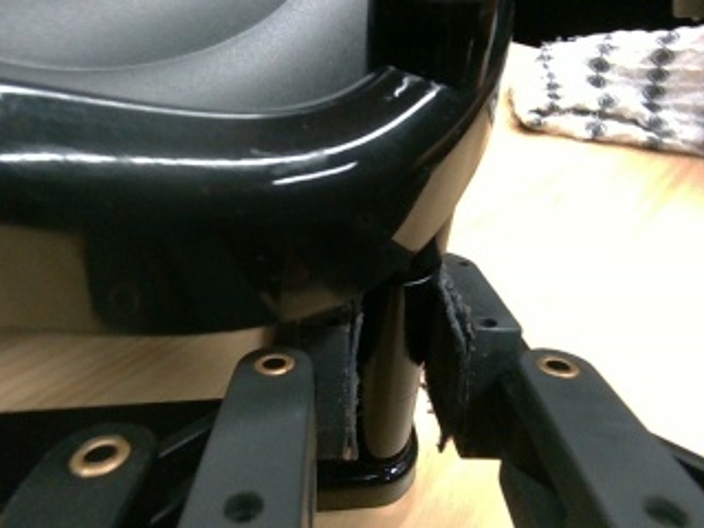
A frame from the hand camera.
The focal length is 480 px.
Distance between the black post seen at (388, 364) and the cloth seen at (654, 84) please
roughly 0.291 metres

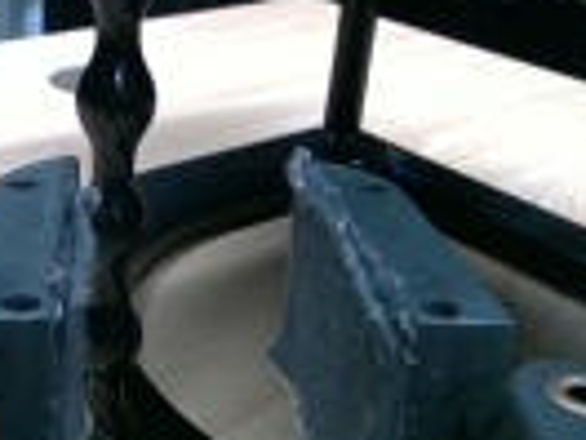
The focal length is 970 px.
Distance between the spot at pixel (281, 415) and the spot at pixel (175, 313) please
roughly 0.058 metres

